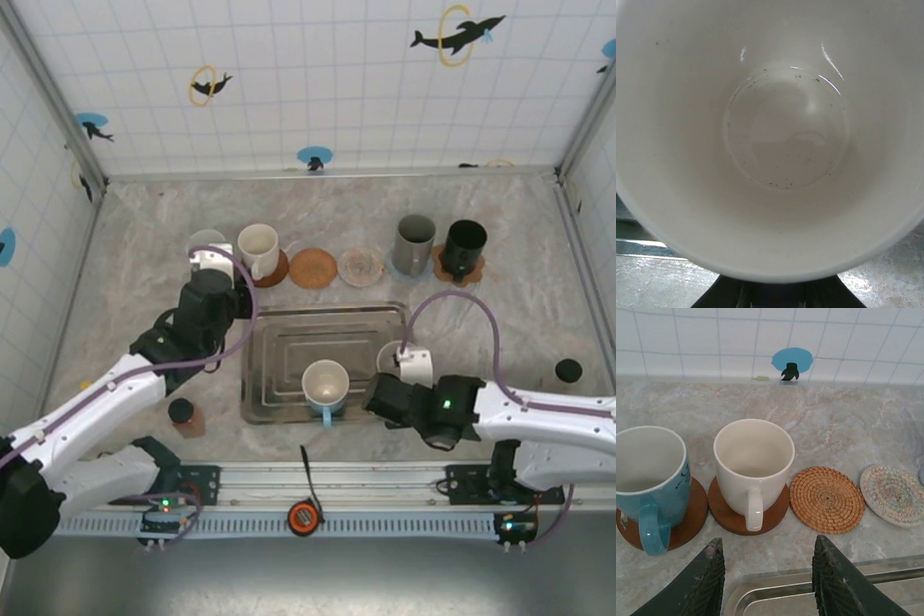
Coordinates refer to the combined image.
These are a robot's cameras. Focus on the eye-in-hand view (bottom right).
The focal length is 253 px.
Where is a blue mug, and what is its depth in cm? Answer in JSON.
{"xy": [642, 472], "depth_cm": 28.0}
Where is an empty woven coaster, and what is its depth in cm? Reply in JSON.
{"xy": [827, 499], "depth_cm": 35.3}
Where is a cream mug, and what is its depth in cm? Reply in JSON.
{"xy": [753, 459], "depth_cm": 31.0}
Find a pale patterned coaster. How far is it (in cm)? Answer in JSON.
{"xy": [894, 495], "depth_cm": 36.6}
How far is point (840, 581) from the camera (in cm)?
6.2
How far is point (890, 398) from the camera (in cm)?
54.0
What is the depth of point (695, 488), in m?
0.33
